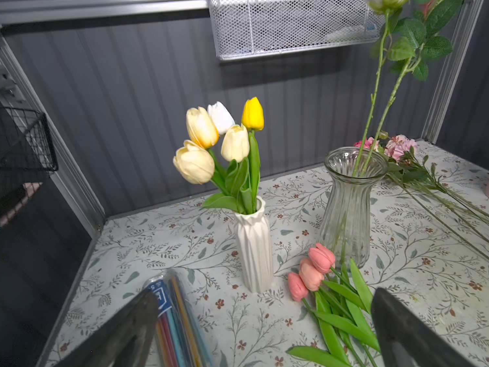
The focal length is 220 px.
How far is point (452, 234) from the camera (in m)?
0.48
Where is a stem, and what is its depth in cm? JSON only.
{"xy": [380, 64], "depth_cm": 35.8}
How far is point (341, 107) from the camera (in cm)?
70.2
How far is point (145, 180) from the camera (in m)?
0.63
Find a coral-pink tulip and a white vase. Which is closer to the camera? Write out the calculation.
Coral-pink tulip: at (298, 289), depth ≈ 38.4 cm
White vase: at (252, 224), depth ≈ 33.7 cm
Compare the depths: 33.7 < 38.4
Closer: white vase
